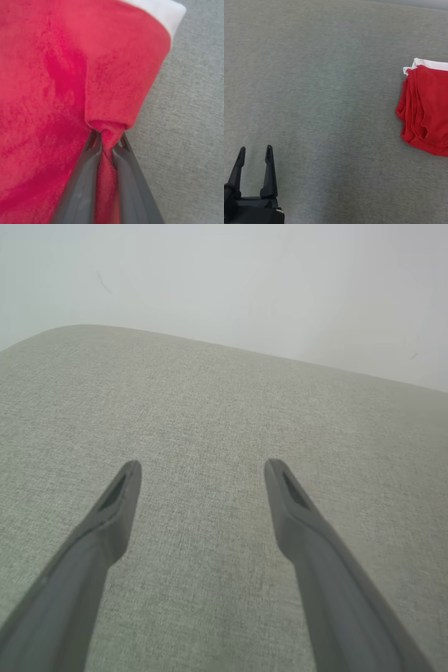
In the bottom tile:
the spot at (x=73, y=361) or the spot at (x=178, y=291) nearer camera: spot at (x=73, y=361)
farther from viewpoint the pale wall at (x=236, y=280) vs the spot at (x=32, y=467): pale wall at (x=236, y=280)
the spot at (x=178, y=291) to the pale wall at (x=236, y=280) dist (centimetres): 10
